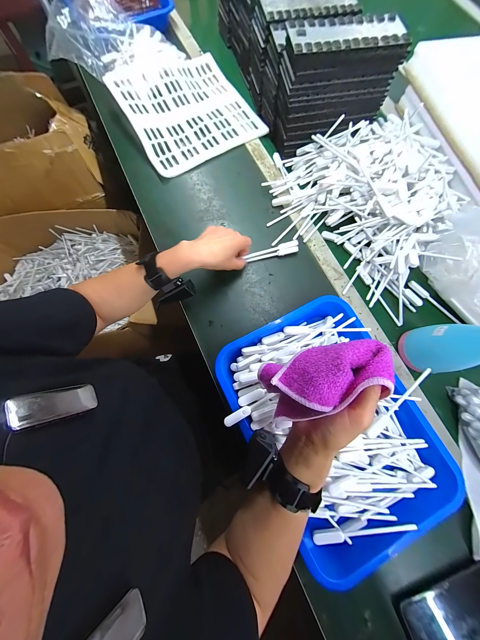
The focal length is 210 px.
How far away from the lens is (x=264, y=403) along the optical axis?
343mm

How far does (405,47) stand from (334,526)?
783mm

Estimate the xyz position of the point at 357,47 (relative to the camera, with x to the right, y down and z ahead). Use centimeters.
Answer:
(19.6, -45.3, 35.6)

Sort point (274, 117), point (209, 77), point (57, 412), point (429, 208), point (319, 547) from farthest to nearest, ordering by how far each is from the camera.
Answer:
point (209, 77), point (274, 117), point (429, 208), point (319, 547), point (57, 412)

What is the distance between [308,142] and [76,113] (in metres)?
0.721

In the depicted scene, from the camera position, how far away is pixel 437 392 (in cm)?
40.6

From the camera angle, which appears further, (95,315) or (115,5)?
(115,5)

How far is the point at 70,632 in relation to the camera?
12.8 centimetres

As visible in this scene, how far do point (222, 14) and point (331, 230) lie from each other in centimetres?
68.3

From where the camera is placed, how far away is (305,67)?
36.6 cm

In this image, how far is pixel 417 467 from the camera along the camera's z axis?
0.344 meters

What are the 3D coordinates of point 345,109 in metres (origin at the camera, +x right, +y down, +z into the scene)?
(0.214, -0.428, 0.434)

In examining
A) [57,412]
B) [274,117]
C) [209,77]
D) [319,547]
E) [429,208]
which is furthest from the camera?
[209,77]

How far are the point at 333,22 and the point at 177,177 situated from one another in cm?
37.4

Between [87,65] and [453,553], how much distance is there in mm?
1238

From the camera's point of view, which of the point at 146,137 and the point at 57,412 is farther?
the point at 146,137

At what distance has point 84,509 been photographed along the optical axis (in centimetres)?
16.9

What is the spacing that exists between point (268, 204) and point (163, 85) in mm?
415

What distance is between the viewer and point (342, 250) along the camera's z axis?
47.2 cm

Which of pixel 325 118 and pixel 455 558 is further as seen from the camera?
pixel 325 118

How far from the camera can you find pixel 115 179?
97.4cm

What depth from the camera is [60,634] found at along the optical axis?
0.413ft

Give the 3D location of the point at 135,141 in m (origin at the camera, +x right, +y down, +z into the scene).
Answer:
(-0.256, -0.436, 0.522)
